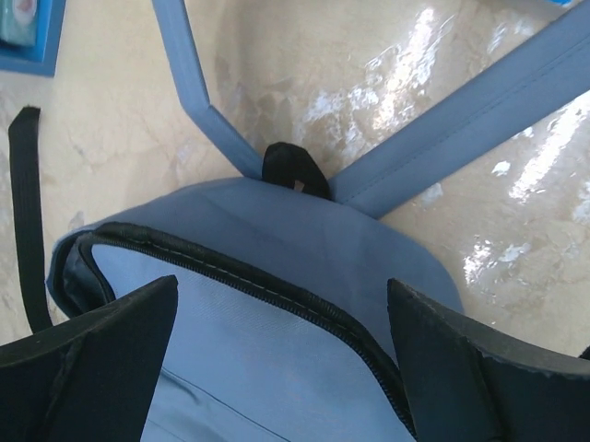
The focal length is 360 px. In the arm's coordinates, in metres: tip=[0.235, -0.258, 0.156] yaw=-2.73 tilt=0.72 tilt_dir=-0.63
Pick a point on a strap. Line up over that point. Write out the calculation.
Strap: at (23, 131)
Where the gripper would land: (284, 280)
Offset right in the picture ≈ -0.368 m
Offset up in the picture ≈ 0.062 m
Picture right, in the arm's axes = (cos(yaw), sin(yaw)) = (cos(-2.73), sin(-2.73)) = (-0.916, -0.400)
Picture up, in the arm's axes = (-sin(yaw), cos(yaw)) = (0.400, -0.916)
Move = offset right × picture right + offset up × picture up = -0.368 × (-0.916, -0.400) + 0.062 × (0.400, -0.916) = (0.362, 0.090) m
Target = tip + move = (0.235, -0.258) + (0.362, 0.090) = (0.597, -0.168) m
Distance to move = √(0.362² + 0.090²) = 0.373 m
Lined up before moving (within 0.02 m)? 0.373 ≥ 0.02, so no
